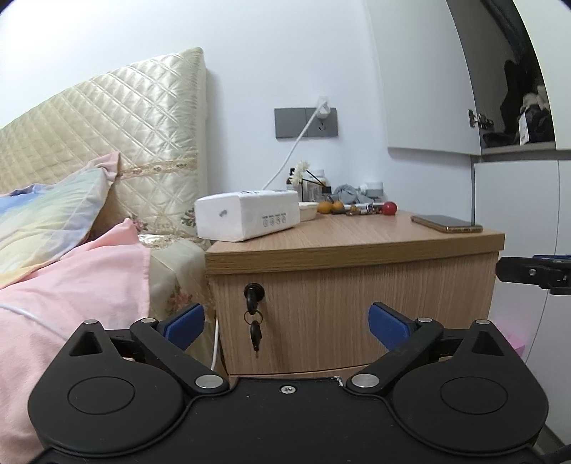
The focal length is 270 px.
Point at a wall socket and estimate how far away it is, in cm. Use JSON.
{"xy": [290, 121], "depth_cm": 65.9}
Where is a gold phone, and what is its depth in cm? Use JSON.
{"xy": [446, 224], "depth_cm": 31.5}
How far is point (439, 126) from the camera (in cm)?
65.1
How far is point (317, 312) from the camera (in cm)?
29.3
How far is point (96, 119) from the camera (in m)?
0.50
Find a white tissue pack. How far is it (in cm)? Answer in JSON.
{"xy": [236, 216], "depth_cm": 30.3}
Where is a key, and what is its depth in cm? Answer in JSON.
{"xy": [254, 329], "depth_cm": 26.9}
